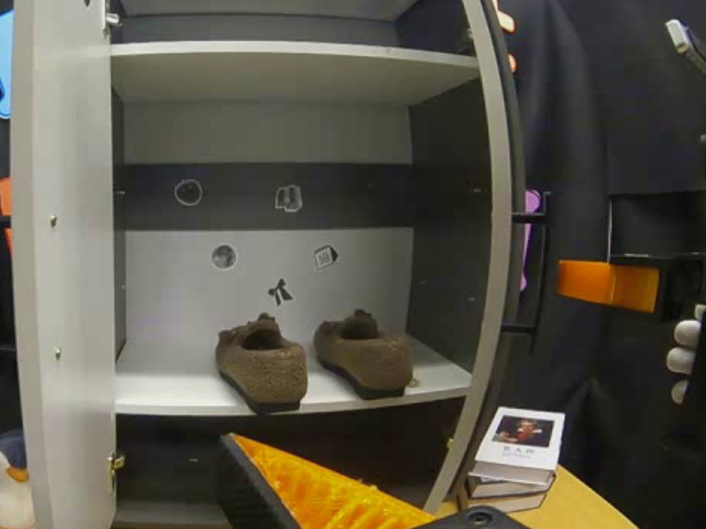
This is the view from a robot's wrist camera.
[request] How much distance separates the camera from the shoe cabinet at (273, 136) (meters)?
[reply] The shoe cabinet at (273, 136) sits about 0.782 meters away.
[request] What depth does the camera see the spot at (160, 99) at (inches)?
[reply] 27.2 inches, roughly.
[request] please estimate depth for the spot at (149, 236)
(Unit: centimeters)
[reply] I'd estimate 73.9 centimeters.
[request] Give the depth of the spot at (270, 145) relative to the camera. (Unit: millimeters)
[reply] Close to 783 millimeters.
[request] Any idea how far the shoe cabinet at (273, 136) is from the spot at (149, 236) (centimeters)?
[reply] It comes to 28.2 centimeters.
